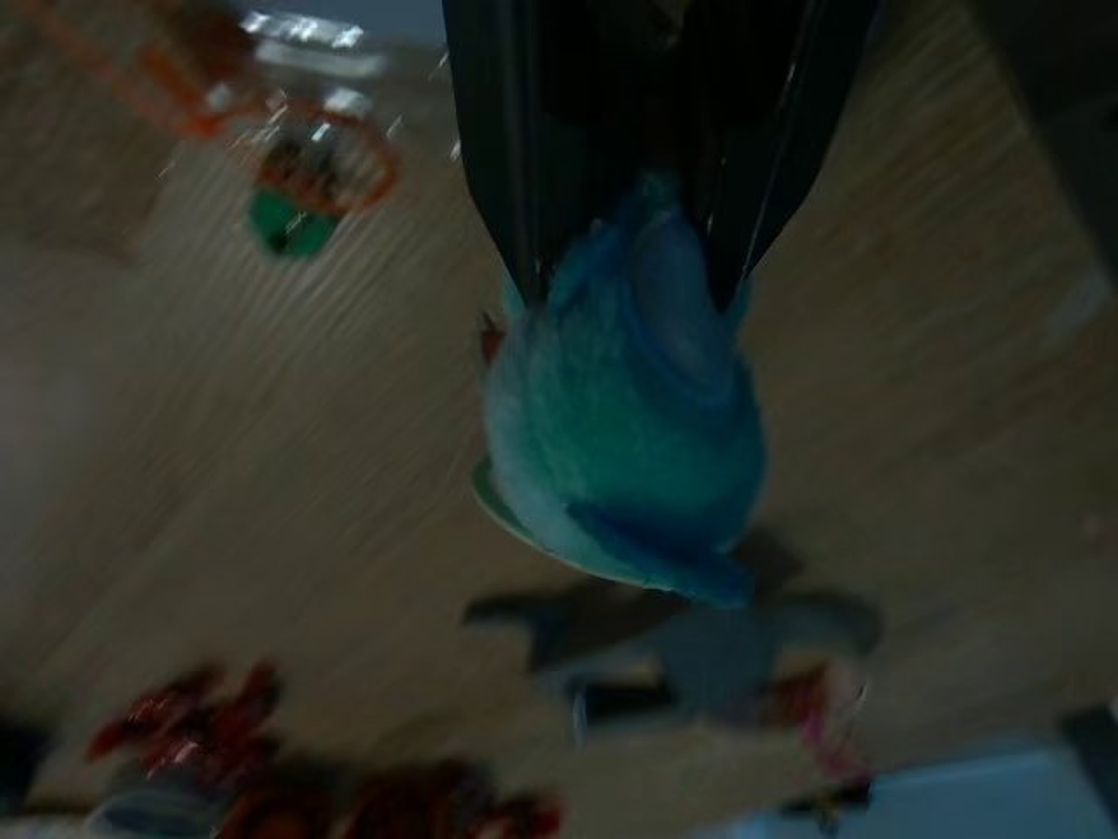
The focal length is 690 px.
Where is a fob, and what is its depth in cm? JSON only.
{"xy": [626, 416], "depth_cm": 7.0}
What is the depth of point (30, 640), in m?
0.387
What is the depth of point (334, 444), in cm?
27.3
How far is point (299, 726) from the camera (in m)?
0.448
